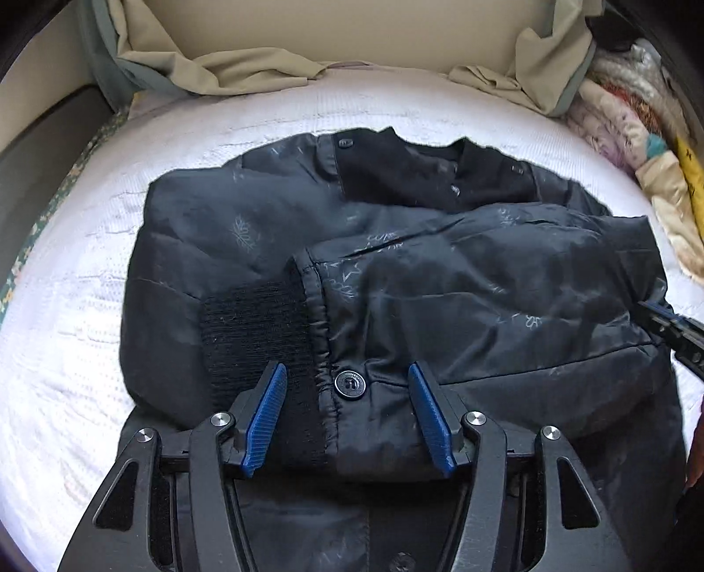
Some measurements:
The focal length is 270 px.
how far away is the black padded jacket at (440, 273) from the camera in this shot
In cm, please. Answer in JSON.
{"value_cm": 12.5}
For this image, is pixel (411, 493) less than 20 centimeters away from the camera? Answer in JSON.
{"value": true}
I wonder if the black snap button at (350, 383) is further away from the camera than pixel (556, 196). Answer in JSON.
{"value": false}
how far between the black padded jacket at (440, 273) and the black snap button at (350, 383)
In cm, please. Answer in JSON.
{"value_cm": 6.6}
